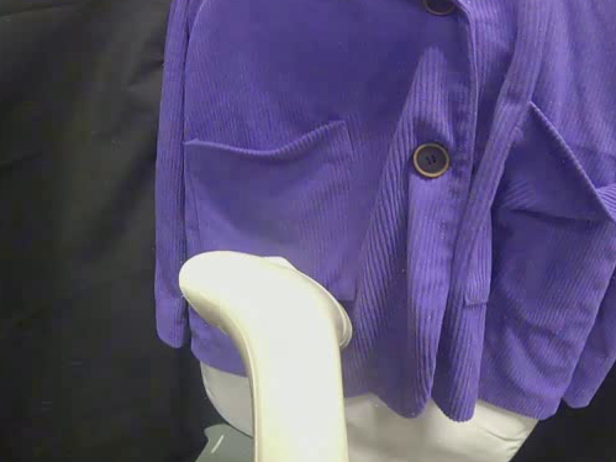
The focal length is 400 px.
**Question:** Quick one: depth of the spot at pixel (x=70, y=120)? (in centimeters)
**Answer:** 69.1

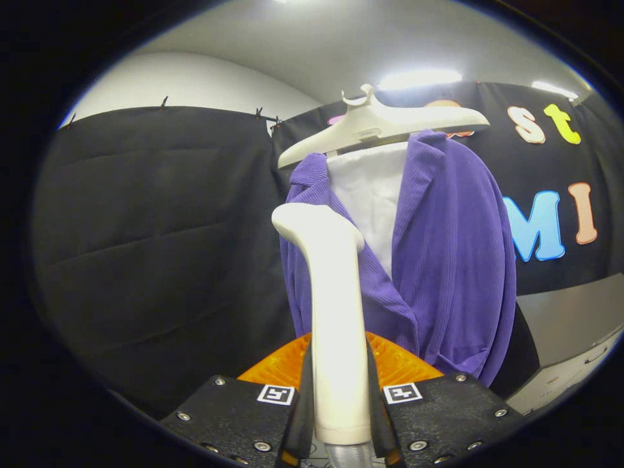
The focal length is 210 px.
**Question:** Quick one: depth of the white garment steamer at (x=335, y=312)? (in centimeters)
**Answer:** 11.0

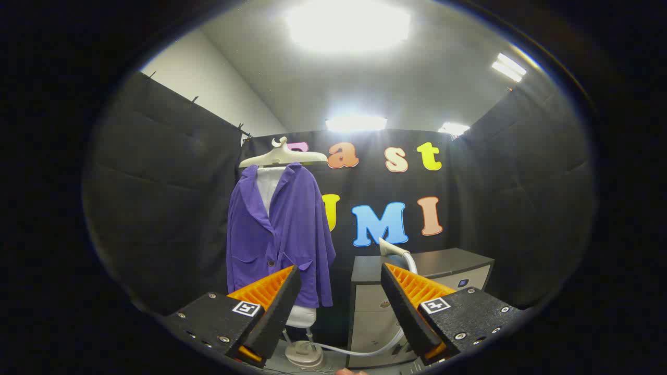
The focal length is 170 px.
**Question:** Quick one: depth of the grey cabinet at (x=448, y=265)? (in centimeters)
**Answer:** 46.2

